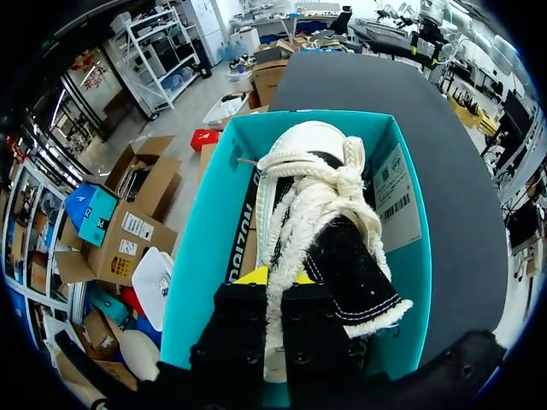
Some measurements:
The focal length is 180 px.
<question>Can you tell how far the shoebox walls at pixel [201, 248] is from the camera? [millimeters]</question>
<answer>About 167 millimeters.</answer>
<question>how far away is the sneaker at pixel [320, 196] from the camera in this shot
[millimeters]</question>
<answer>About 116 millimeters.</answer>
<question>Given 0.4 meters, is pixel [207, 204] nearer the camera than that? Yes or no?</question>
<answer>Yes.</answer>
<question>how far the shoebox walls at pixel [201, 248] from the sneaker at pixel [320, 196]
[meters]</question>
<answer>About 0.126 meters.</answer>
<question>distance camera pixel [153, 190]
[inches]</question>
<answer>About 40.9 inches.</answer>
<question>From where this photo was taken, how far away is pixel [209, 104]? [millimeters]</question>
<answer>About 2021 millimeters.</answer>
